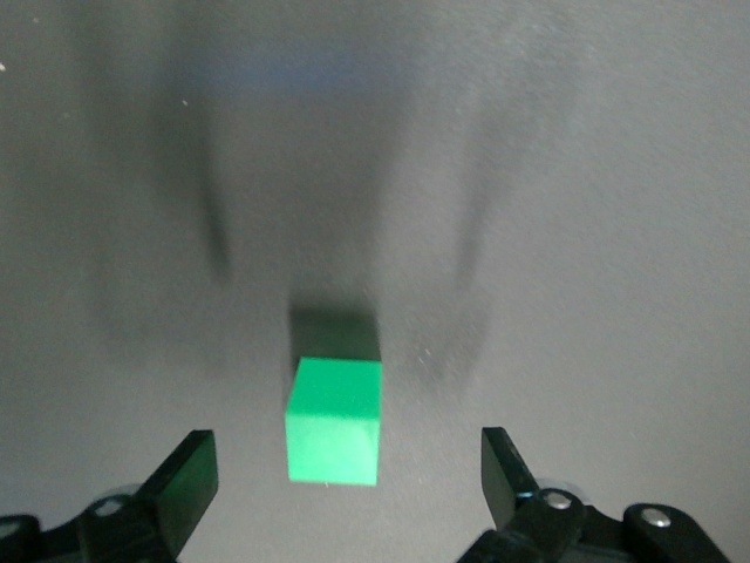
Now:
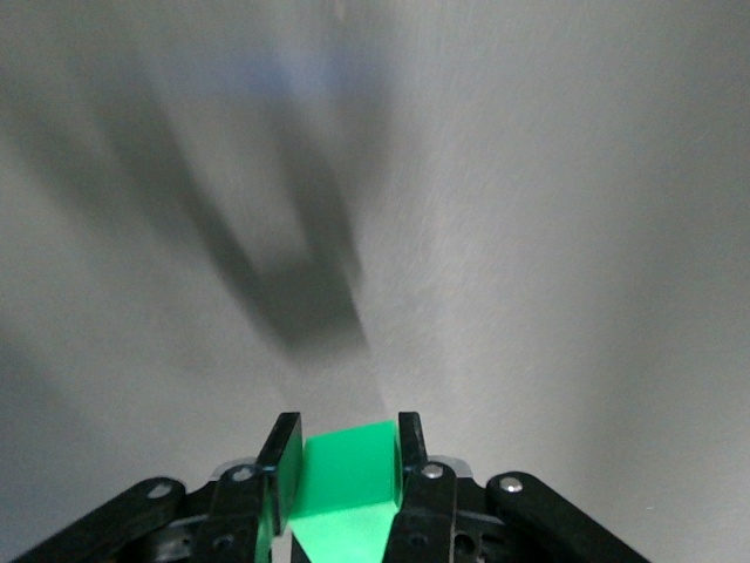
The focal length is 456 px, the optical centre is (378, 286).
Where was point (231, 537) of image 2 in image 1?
on the gripper
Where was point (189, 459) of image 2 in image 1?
out of view
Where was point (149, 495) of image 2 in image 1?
on the gripper
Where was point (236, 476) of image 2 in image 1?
on the gripper
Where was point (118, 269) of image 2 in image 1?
out of view
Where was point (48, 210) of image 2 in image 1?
out of view
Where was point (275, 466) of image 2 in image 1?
on the gripper
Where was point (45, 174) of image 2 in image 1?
out of view
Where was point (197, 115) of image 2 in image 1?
out of view
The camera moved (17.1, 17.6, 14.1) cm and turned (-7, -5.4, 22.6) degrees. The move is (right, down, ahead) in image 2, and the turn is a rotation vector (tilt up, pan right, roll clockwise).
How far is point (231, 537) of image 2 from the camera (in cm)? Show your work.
Same point in image 1: it moves with the camera, so can't triangulate
Depth ~ 8.7 cm
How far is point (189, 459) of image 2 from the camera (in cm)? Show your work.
Same point in image 1: out of view, so can't triangulate
Depth ~ 23.4 cm
